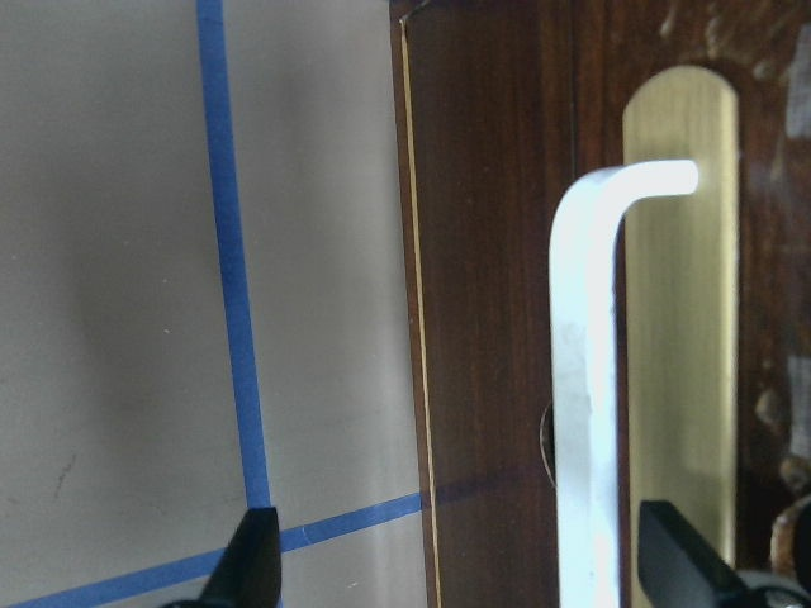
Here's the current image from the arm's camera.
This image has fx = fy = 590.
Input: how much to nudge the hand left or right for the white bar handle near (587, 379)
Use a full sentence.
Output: In the left-right direction, the white bar handle near (587, 379) is displaced from the claw by 1.0 inches to the right.
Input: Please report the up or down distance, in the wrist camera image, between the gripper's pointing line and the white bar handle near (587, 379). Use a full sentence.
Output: In the eye-in-hand camera, the up/down gap between the gripper's aim and the white bar handle near (587, 379) is 1.8 inches up.
